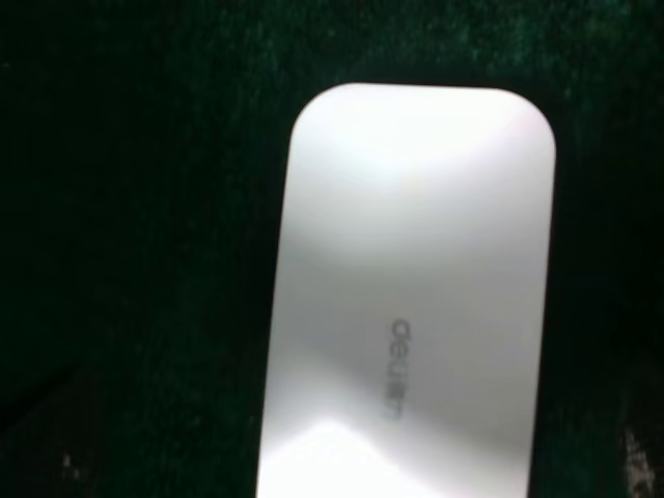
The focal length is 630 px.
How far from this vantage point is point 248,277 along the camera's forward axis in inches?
6.09

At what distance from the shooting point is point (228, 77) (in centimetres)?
15.2

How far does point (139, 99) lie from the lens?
0.156 meters

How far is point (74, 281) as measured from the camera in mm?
164

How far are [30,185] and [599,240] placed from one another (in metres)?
0.142

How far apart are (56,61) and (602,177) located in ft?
0.447

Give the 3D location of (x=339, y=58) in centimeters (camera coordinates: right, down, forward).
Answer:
(0.0, -4.6, 14.9)

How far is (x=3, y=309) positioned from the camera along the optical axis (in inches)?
6.67

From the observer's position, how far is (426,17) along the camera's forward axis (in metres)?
0.147

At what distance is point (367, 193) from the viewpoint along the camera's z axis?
14.2 cm

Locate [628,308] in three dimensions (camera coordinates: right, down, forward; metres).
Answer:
(0.066, 0.013, 0.145)

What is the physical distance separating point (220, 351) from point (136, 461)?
3.9cm

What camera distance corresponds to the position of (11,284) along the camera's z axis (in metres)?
0.168

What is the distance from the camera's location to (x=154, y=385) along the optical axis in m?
0.163

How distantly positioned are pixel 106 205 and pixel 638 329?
5.19 inches

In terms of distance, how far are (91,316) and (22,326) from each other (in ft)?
0.068

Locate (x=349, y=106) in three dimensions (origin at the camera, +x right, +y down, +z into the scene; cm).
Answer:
(0.2, -3.3, 14.3)

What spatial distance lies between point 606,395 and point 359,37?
101mm
